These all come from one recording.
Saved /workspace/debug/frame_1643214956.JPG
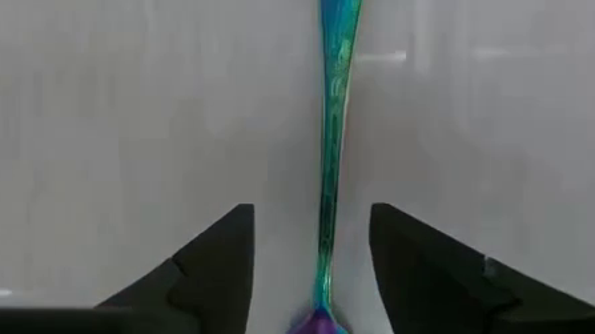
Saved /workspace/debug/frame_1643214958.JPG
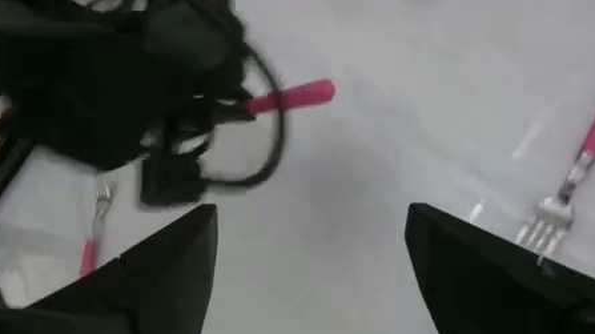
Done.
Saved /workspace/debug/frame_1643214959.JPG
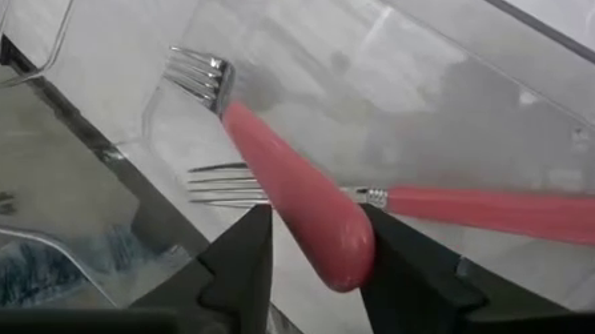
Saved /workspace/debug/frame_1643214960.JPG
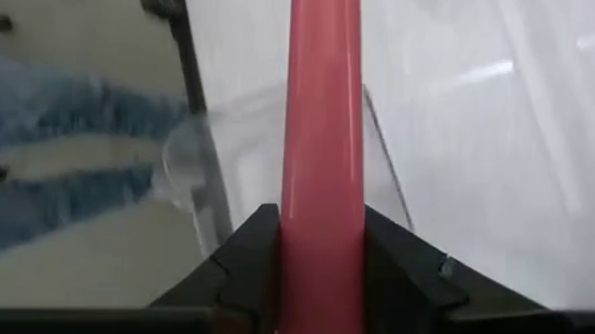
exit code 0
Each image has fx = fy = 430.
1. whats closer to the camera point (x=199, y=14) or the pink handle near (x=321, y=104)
the pink handle near (x=321, y=104)
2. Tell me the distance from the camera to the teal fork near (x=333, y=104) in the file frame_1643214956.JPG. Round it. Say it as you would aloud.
fourteen centimetres
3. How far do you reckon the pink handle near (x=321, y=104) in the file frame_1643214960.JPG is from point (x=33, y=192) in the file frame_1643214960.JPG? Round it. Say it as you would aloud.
ninety centimetres
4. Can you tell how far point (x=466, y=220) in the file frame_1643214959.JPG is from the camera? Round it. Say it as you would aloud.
twenty centimetres
